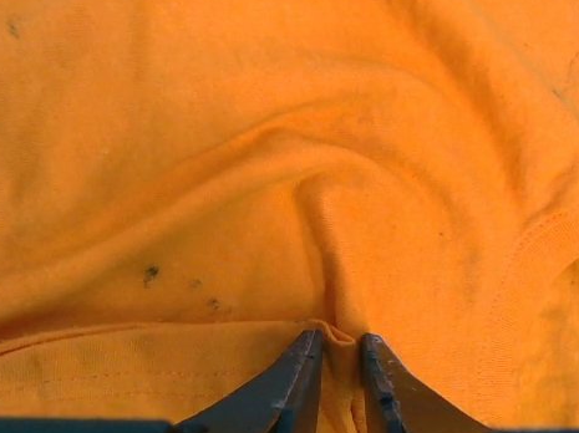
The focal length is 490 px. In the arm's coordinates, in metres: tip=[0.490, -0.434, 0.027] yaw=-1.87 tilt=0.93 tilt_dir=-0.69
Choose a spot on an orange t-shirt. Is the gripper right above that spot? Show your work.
Orange t-shirt: at (319, 132)
Where the gripper would land: (335, 348)
Error right in the picture ~ -0.005 m
Error up in the picture ~ 0.067 m
Picture right, in the arm's axes = (cos(yaw), sin(yaw)) = (cos(-1.87), sin(-1.87)) = (-0.295, -0.956)
Picture up, in the arm's axes = (-sin(yaw), cos(yaw)) = (0.956, -0.295)
Move = error right * picture right + error up * picture up = -0.005 * (-0.295, -0.956) + 0.067 * (0.956, -0.295) = (0.066, -0.015) m
Goal = tip + move = (0.490, -0.434) + (0.066, -0.015) = (0.556, -0.449) m
Length of the move = sqrt(0.066**2 + (-0.015)**2) = 0.068 m
Lined up (within 0.02 m)? 0.068 >= 0.02, so no
